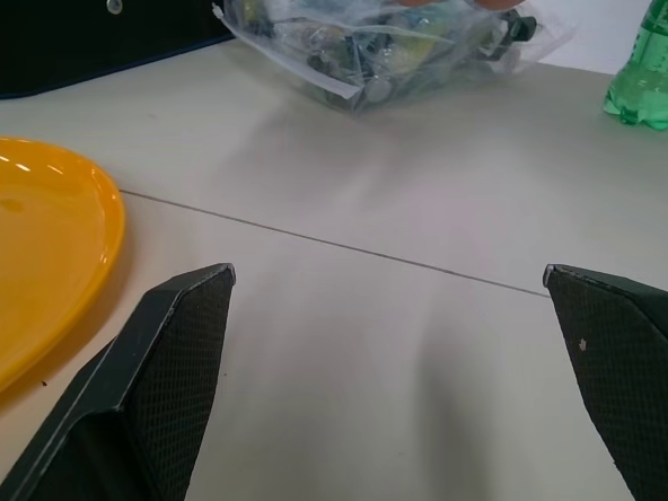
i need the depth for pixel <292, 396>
16.0 cm
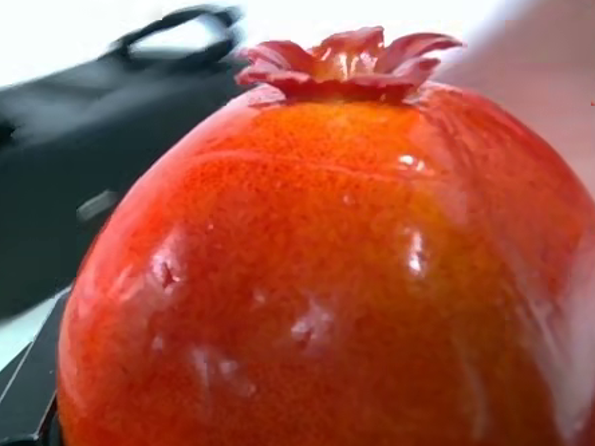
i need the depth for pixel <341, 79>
6.6 cm
